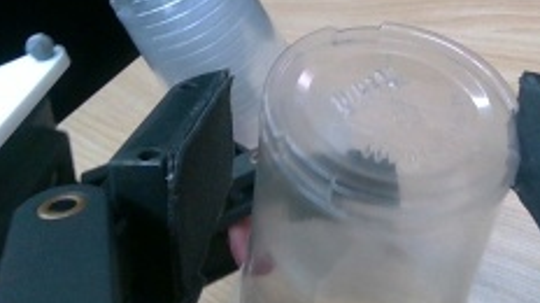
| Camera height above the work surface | 0.238 meters |
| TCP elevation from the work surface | 0.167 meters |
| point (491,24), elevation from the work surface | 0.000 meters |
